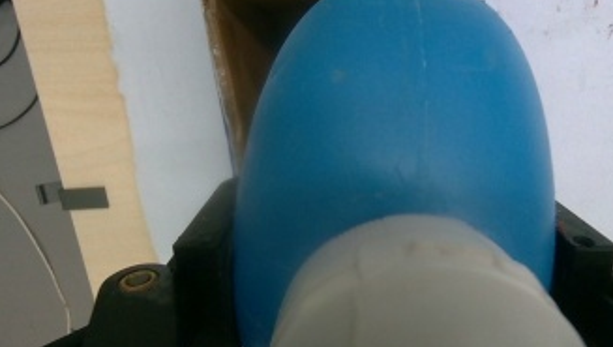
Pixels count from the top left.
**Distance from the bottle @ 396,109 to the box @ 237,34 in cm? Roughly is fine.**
15 cm.

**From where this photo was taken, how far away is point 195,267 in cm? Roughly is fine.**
8 cm.

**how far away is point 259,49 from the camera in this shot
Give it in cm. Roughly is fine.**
24 cm.

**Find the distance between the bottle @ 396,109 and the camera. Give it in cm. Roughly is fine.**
7 cm.

